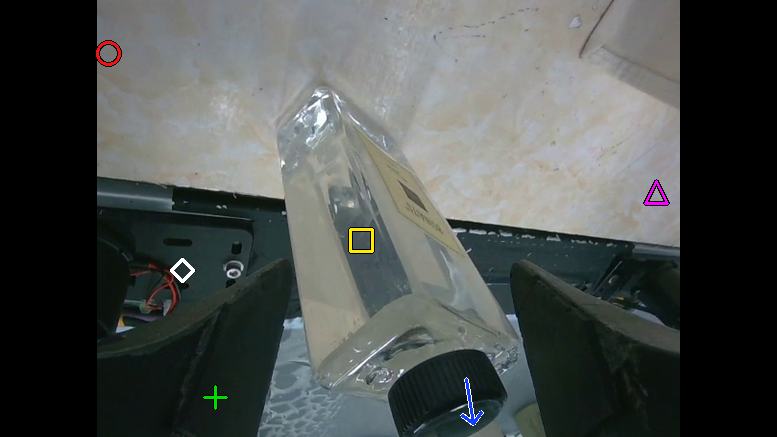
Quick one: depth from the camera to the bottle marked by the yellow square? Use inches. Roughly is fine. 5 inches from the camera.
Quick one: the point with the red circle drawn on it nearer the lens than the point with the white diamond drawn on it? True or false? True
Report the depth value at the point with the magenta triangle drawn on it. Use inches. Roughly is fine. That's 15 inches.
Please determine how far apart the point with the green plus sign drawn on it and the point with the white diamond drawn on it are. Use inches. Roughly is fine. About 8 inches apart.
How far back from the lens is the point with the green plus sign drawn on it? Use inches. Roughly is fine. About 4 inches from the camera.
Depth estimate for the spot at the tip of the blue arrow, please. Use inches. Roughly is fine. Roughly 4 inches from the viewpoint.
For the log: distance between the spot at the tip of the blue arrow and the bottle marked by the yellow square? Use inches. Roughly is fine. approx 3 inches
